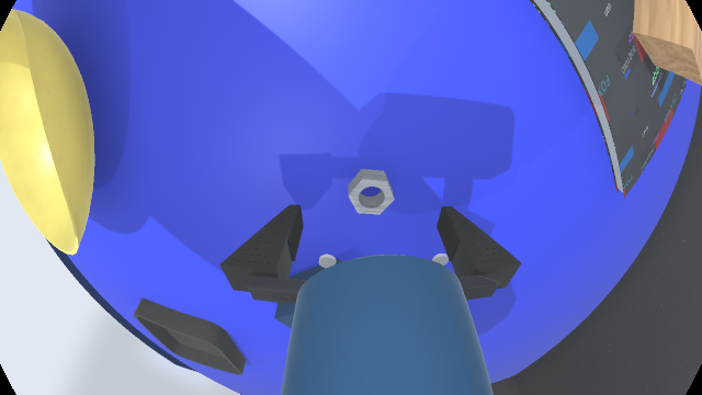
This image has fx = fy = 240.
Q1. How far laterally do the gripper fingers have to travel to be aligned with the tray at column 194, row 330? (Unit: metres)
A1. left: 0.188

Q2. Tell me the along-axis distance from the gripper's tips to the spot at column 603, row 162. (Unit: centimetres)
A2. 1.2

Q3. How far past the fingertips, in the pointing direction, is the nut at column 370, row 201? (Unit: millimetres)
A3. 6

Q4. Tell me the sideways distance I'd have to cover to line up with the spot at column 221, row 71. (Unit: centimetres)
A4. left: 6.9

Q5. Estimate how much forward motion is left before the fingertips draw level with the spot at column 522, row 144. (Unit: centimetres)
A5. 1.1

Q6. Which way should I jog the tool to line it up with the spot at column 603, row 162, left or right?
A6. right

